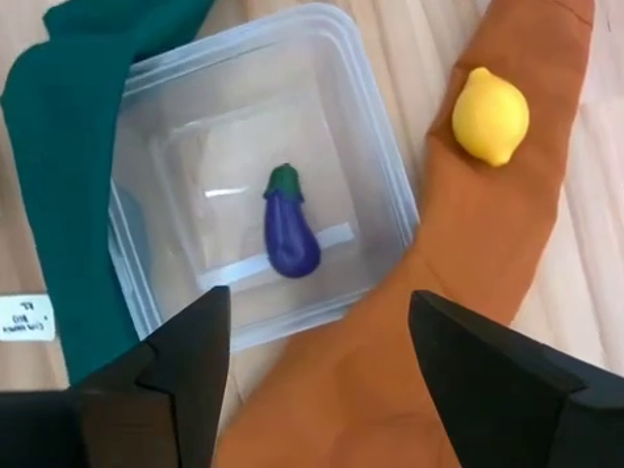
> After mirroring the image horizontally, which of the two has the larger x coordinate, the purple eggplant or the yellow lemon?
the purple eggplant
> If the photo were rotated 90 degrees clockwise, which would be further left: the yellow lemon or the purple eggplant?
the purple eggplant
> The gripper is over the yellow lemon and must go to the purple eggplant. Which way across the image should it move, right or left?
left
> If a printer prints this photo starting from its bottom edge, which of the yellow lemon or the purple eggplant gets printed first?
the purple eggplant
